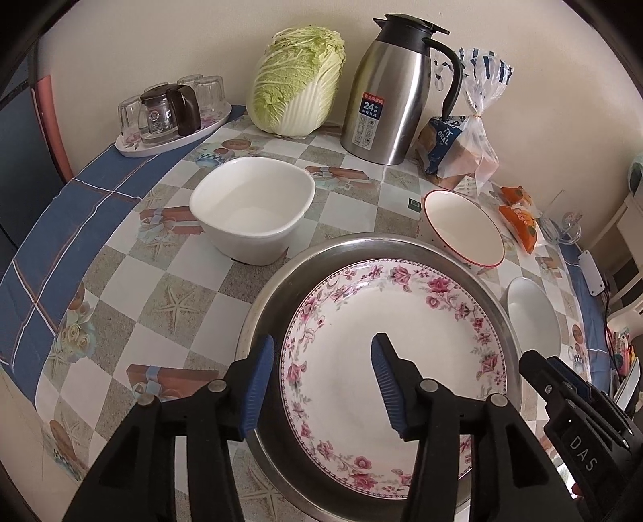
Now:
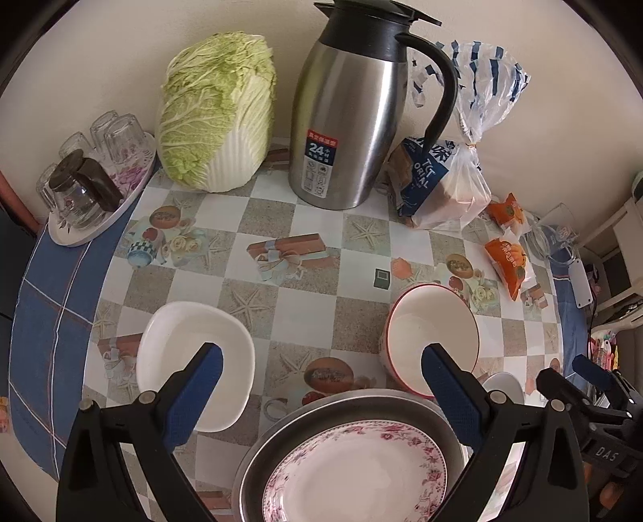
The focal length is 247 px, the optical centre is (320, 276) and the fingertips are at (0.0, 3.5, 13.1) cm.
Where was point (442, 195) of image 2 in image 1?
[458, 147]
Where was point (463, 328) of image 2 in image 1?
[487, 233]
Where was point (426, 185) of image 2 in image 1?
[446, 142]
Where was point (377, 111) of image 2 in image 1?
[411, 85]
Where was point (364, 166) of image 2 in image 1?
[400, 127]
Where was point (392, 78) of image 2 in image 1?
[421, 65]
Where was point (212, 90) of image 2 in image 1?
[308, 51]
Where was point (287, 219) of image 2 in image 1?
[339, 160]
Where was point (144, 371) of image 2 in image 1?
[201, 208]
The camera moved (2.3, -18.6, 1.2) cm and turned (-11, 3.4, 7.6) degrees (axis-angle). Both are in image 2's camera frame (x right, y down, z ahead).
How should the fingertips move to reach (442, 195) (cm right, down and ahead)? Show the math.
In image 1: (458, 147)
Lens distortion: too large to triangulate
Estimated depth ≈ 25.6 cm
Right of the camera ≈ 14.5 cm
Down from the camera ≈ -9.6 cm
Offset = (right, down, depth) − fingertips = (14.5, -9.6, 25.6) − (0.0, 3.5, 13.1) = (14.5, -13.1, 12.5) cm
Between the fingers? no
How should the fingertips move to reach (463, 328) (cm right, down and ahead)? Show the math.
In image 1: (487, 233)
Lens distortion: too large to triangulate
Estimated depth ≈ 23.8 cm
Right of the camera ≈ 15.9 cm
Down from the camera ≈ 5.8 cm
Offset = (right, down, depth) − fingertips = (15.9, 5.8, 23.8) − (0.0, 3.5, 13.1) = (15.9, 2.3, 10.7) cm
Between the fingers? no
